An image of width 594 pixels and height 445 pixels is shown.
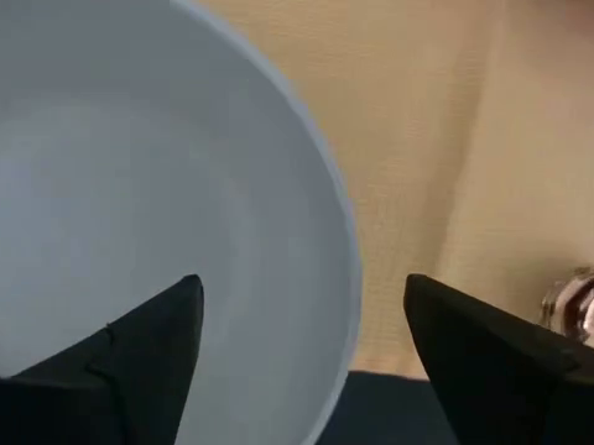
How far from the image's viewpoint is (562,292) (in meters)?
0.197

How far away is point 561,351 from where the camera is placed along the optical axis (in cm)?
6.7

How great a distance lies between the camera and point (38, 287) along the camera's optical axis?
0.159 m

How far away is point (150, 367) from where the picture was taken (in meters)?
0.068

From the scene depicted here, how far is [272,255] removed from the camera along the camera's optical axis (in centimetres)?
16.4

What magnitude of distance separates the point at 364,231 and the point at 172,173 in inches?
3.30

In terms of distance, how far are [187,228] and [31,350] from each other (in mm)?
86

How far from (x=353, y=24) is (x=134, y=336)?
0.144 m

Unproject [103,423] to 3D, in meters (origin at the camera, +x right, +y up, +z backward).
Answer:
(-0.027, -0.028, -0.053)

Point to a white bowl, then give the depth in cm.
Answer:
[95,211], 15.6 cm

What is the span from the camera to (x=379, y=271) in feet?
0.588

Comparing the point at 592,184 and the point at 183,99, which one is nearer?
the point at 183,99

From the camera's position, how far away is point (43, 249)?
0.156 m

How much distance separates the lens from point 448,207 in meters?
0.179

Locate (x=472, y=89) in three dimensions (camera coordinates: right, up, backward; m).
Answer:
(0.073, 0.056, -0.173)

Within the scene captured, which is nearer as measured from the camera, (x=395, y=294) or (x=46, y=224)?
(x=46, y=224)

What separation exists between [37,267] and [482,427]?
164 mm

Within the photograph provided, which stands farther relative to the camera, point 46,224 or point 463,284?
point 463,284
